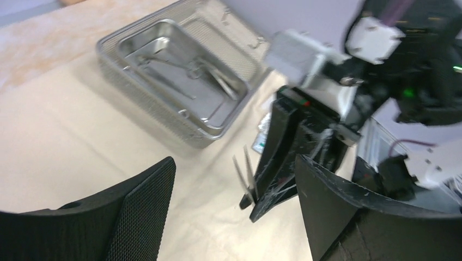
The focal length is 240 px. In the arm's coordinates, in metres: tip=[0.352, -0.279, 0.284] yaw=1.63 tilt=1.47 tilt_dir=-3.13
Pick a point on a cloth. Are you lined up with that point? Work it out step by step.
Cloth: pixel (82, 141)
Where the gripper would land if lowered straight down: (165, 233)
Offset right in the image ≈ -0.144 m
Offset up in the image ≈ 0.117 m
Image right, in the arm's axes = (cos(yaw), sin(yaw)) = (cos(1.63), sin(1.63)) = (-0.059, 0.998)
Image up, in the arm's axes = (-sin(yaw), cos(yaw)) = (-0.998, -0.059)
Move = offset right · image right + offset up · image up = -0.144 · (-0.059, 0.998) + 0.117 · (-0.998, -0.059) = (-0.108, -0.151) m
Target = tip + move = (0.352, -0.279) + (-0.108, -0.151) = (0.244, -0.430) m
Distance to move = √((-0.108)² + (-0.151)²) = 0.186 m
Lined up (within 0.02 m)? 0.186 ≥ 0.02, so no
